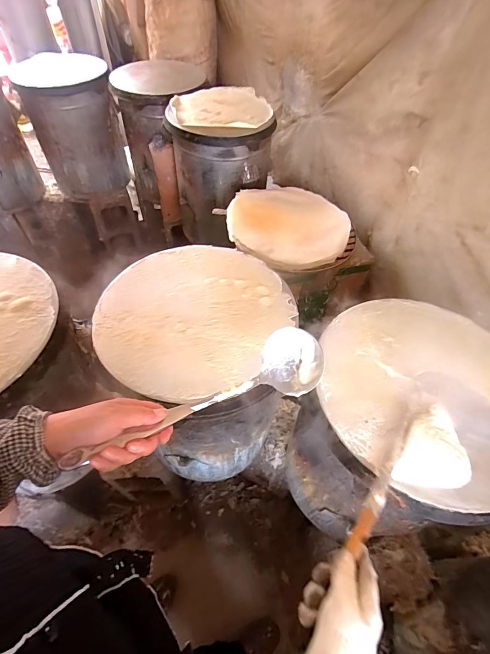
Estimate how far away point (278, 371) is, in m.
0.400
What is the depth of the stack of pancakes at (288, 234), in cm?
108.8
